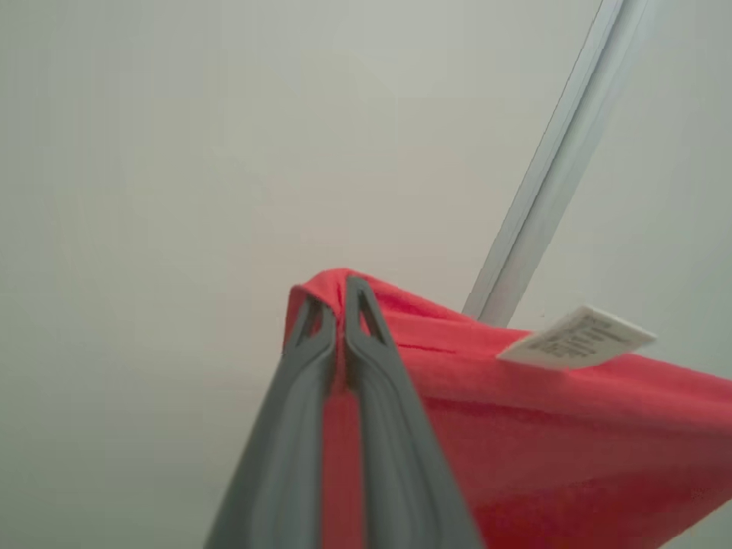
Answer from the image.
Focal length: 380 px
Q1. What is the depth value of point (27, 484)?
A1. 0.364 m.

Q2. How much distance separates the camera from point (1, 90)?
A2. 0.280 m.

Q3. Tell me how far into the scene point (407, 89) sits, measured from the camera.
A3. 0.379 m.

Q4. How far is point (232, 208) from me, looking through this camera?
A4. 0.356 m.

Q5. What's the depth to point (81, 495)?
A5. 0.383 m.

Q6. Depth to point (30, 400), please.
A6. 0.345 m.

